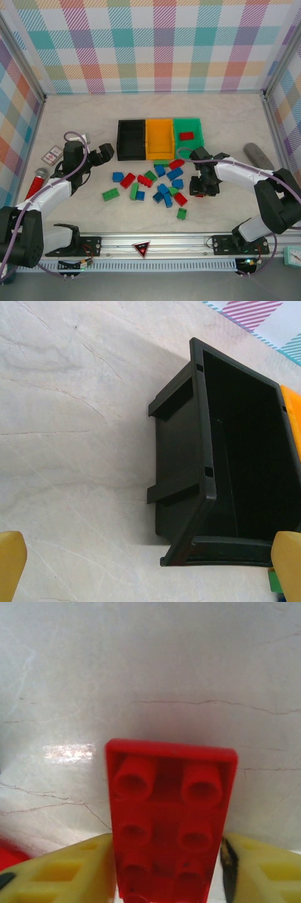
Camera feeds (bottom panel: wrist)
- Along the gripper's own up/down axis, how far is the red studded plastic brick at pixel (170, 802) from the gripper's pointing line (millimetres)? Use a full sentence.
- In the gripper's frame, the red studded plastic brick at pixel (170, 802) sits relative to its pointing line, up or down, at 29 millimetres up.
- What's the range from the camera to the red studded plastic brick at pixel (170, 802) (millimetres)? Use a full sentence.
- The red studded plastic brick at pixel (170, 802) lies at roughly 69 millimetres from the camera.
